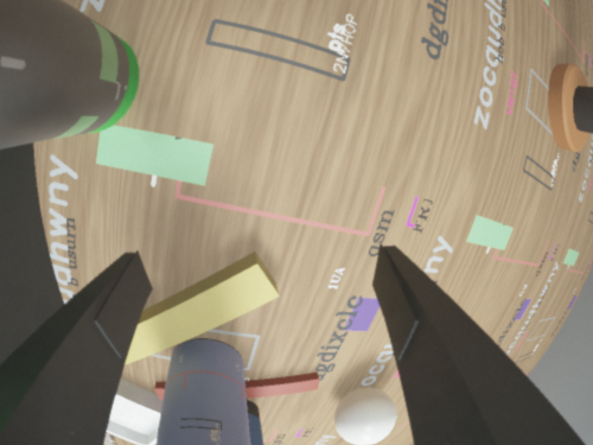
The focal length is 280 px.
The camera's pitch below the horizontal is 66°.
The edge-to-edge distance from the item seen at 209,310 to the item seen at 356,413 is 5 in.
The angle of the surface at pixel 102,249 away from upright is 90°.
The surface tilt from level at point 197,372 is 90°.
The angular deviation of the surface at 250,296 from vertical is 90°.
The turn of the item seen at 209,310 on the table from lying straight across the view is 27°.
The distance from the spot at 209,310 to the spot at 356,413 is 6 in.
